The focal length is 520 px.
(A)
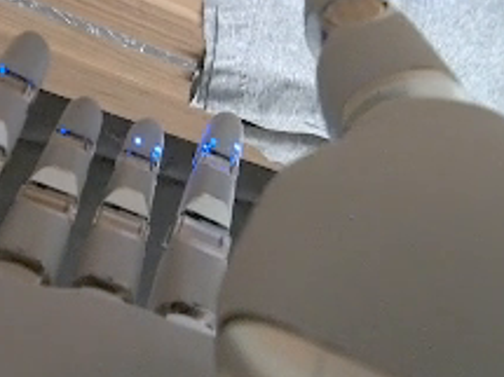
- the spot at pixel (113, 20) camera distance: 311 millimetres
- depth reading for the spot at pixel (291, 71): 316 millimetres
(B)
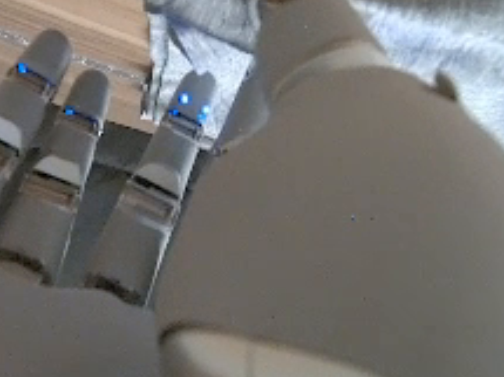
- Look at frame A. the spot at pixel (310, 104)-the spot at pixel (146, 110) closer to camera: the spot at pixel (310, 104)
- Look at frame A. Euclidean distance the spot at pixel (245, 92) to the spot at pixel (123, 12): 91 millimetres
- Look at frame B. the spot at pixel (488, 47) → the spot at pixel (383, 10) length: 25 millimetres
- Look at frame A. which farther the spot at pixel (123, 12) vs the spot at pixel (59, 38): the spot at pixel (59, 38)
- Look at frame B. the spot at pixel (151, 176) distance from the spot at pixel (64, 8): 125 millimetres
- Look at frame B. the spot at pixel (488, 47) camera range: 132 millimetres
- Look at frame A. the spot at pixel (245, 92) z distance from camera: 338 millimetres
